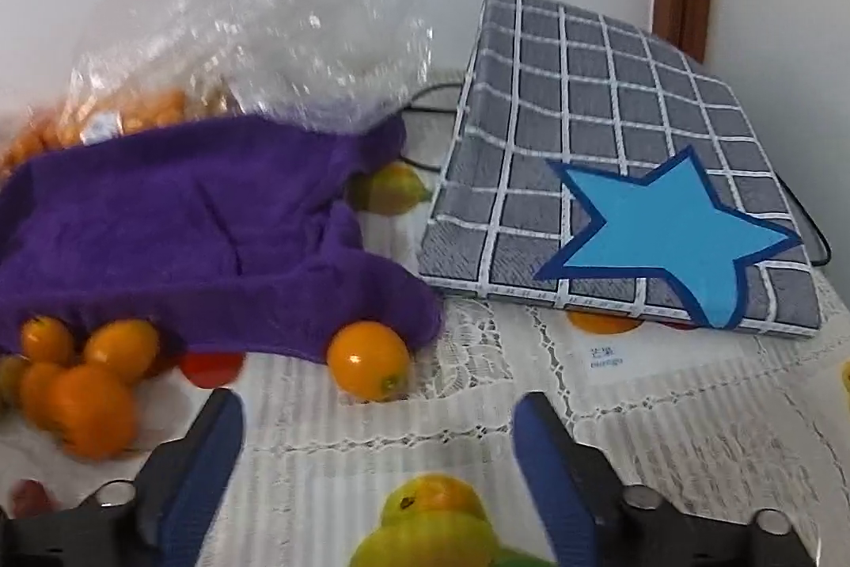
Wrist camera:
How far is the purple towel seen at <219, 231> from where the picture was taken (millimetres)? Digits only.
295
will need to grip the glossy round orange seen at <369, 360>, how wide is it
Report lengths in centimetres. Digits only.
3.6
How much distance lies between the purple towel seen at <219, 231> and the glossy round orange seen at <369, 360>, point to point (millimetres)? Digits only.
150
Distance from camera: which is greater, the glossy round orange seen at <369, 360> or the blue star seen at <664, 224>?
blue star
